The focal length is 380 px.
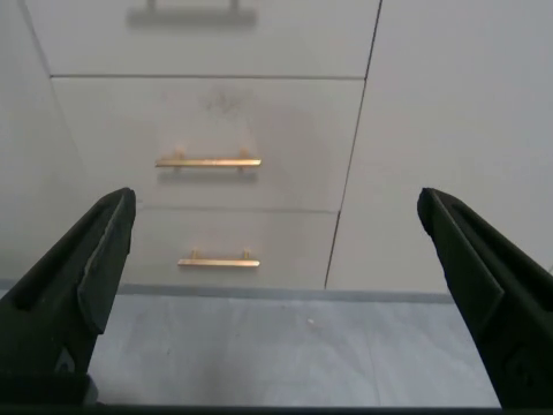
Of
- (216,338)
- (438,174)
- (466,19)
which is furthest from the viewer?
(216,338)

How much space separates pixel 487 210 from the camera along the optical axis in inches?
25.19

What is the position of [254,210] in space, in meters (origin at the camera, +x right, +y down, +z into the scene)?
(-0.038, 0.005, 0.629)

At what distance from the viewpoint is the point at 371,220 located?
0.650m

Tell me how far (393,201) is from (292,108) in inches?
9.38

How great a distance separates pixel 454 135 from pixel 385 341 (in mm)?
440

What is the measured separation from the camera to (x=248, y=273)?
768 millimetres

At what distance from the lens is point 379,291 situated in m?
0.815

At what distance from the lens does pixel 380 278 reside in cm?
77.2

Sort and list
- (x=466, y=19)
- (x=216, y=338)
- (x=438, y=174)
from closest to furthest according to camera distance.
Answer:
(x=466, y=19) < (x=438, y=174) < (x=216, y=338)

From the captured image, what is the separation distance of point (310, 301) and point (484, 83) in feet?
1.755

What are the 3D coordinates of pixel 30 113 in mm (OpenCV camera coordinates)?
(-339, -129, 497)

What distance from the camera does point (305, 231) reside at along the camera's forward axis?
2.189ft

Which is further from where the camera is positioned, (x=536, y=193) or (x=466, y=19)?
(x=536, y=193)

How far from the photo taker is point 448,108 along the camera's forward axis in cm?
50.3

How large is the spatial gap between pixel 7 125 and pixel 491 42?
63.1cm

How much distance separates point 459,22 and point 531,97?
0.151 meters

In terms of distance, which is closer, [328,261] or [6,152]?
[6,152]

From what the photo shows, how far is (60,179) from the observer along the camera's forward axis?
0.580 m

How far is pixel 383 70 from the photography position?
0.465 metres

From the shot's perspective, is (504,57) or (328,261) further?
(328,261)

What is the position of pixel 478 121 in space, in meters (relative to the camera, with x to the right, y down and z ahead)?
(0.267, -0.114, 0.518)

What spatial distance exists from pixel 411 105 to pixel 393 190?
14.9 centimetres
